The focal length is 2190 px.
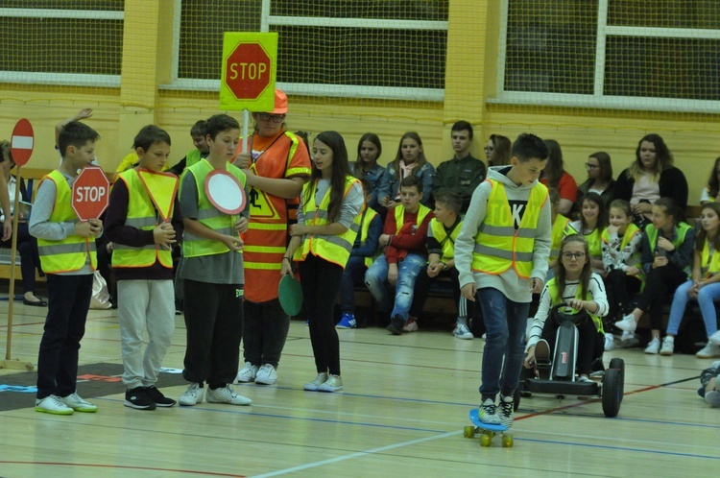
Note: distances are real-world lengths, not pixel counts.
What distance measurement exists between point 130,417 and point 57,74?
17610 mm

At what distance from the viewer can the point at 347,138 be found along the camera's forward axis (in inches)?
1058

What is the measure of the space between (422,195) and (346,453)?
13525mm

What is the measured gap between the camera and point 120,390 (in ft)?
44.3

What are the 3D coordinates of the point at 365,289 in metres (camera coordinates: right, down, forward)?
(0.06, 0.55, 23.66)

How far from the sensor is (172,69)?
92.1 ft

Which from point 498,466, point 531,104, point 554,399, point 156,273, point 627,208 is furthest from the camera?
point 531,104

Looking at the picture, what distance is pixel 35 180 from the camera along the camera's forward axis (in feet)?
89.6

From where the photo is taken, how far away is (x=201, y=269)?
12406mm

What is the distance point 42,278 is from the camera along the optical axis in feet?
88.5

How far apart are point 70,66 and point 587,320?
642 inches

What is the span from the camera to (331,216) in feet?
45.9

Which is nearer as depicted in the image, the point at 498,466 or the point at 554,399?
the point at 498,466

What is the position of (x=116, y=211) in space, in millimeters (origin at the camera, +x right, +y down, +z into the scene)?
(-1327, -149, 11930)

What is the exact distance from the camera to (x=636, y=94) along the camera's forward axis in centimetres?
2562

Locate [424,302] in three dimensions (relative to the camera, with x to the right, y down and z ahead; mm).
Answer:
(689, 678, 23250)

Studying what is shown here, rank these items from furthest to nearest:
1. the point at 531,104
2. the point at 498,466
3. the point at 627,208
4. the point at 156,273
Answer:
the point at 531,104, the point at 627,208, the point at 156,273, the point at 498,466

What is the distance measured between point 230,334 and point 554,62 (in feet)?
45.6

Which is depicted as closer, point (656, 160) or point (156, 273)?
point (156, 273)

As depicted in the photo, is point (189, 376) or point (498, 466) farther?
point (189, 376)

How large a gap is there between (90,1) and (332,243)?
50.8ft

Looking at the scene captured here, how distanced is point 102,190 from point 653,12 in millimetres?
14670

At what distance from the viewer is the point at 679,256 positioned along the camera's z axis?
69.5 ft
